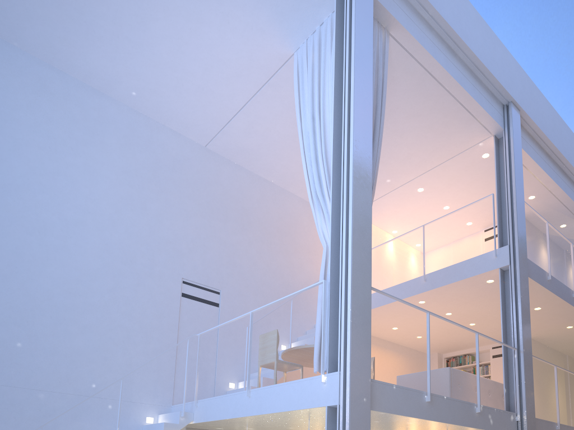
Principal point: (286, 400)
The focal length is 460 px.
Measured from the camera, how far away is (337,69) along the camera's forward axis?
2592mm

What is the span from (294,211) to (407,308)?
4.99 ft

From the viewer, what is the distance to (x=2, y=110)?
3078 millimetres

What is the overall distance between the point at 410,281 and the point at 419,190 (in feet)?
3.40

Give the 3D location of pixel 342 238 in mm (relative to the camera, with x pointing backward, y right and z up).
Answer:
(-2356, 285, 829)

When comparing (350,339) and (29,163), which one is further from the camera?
(29,163)

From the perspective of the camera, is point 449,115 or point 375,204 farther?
point 375,204

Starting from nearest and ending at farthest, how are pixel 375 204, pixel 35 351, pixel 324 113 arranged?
pixel 324 113
pixel 35 351
pixel 375 204

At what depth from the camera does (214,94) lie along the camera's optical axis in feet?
11.6

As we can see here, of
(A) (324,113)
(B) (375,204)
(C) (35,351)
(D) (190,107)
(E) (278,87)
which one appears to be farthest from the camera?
(B) (375,204)

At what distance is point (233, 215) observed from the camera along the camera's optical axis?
4.21m

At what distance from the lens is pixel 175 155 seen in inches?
153

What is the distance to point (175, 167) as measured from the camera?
388 centimetres

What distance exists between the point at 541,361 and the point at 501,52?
3232mm

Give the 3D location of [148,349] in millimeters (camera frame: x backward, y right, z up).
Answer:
(-3564, -1068, 396)

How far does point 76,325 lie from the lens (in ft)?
10.6

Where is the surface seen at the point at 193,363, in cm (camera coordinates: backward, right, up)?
(-380, -77, 30)

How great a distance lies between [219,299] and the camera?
403cm

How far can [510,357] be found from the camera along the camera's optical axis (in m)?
3.56

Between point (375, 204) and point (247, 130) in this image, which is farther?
point (375, 204)

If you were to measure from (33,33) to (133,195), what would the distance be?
111cm

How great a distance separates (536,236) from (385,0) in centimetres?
325

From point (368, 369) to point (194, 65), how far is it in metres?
2.66
